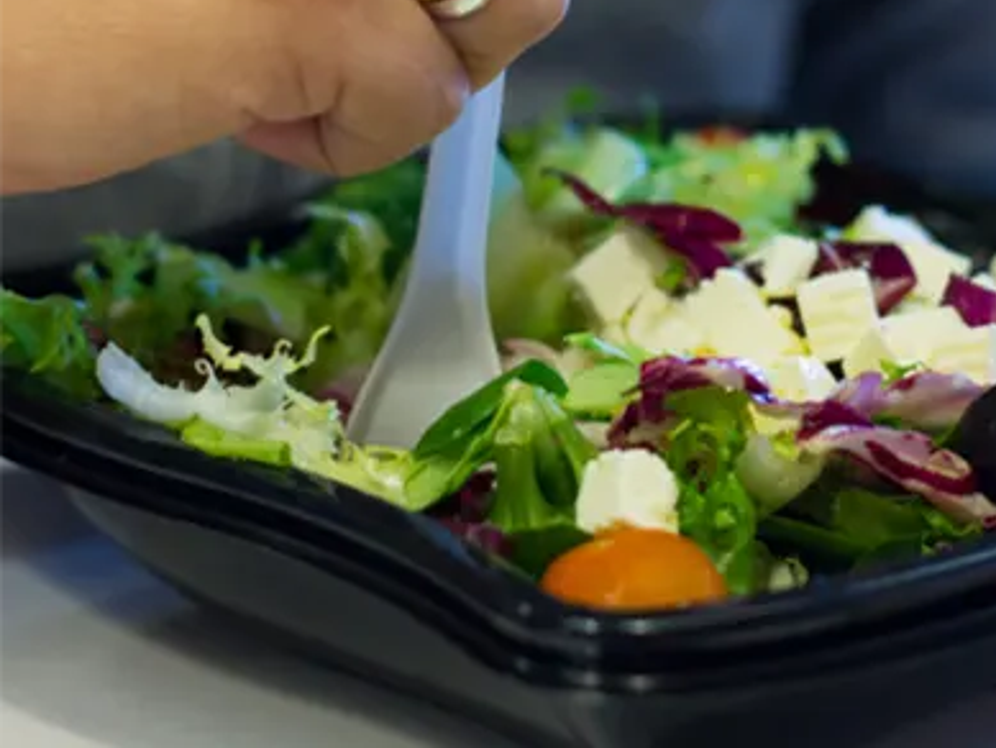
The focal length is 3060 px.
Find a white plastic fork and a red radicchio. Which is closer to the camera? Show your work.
White plastic fork: at (441, 290), depth ≈ 58.6 cm
Red radicchio: at (915, 470), depth ≈ 51.1 cm
Compare the depths: 51.1 < 58.6
Answer: red radicchio
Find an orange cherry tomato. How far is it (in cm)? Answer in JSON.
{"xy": [636, 572], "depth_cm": 47.5}
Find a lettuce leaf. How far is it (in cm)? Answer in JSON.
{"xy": [257, 416], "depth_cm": 53.8}
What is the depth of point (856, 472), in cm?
52.1
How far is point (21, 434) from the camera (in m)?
0.536
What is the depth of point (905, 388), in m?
0.534
